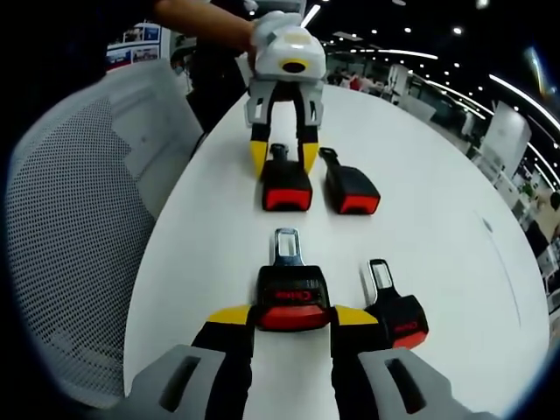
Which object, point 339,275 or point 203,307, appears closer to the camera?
point 203,307

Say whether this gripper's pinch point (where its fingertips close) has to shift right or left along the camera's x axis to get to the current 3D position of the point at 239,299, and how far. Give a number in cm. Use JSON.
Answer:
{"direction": "left", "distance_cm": 4.1}

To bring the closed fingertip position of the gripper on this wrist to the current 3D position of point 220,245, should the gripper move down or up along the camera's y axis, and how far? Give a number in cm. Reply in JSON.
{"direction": "up", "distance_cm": 3.5}

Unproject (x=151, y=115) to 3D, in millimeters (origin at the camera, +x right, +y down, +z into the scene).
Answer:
(-220, -167, 212)

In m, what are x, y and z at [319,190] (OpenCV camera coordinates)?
(0.044, -0.034, 0.234)

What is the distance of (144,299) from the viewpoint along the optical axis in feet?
0.379

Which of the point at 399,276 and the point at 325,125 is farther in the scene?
the point at 325,125

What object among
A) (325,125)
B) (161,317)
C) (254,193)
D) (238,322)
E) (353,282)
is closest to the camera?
(238,322)

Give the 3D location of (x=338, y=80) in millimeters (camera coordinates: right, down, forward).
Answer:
(1678, -4314, 4582)

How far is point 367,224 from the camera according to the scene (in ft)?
0.666

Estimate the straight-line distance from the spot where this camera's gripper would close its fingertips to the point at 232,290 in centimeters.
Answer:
4.9

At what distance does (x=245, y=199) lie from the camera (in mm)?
209

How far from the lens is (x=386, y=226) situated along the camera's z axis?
0.671ft

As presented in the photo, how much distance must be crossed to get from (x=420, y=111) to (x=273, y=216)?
5.086 feet

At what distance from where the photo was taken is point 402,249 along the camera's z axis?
0.597ft

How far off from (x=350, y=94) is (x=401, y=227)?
3.803 feet

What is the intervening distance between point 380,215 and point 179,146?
0.334 metres

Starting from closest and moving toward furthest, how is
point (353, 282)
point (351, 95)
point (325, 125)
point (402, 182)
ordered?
point (353, 282) → point (402, 182) → point (325, 125) → point (351, 95)

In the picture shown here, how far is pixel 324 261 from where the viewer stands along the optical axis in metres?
0.166

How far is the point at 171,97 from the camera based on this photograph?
0.759 ft

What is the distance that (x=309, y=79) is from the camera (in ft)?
0.582

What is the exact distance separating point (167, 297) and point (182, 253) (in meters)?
0.046

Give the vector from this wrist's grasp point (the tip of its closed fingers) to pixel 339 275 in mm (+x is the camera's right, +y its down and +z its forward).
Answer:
(45, -9, 31)

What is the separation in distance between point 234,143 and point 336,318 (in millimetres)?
310

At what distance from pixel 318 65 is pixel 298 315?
228mm

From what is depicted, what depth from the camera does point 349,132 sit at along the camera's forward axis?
1.336ft

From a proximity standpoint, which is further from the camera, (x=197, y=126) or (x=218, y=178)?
(x=197, y=126)
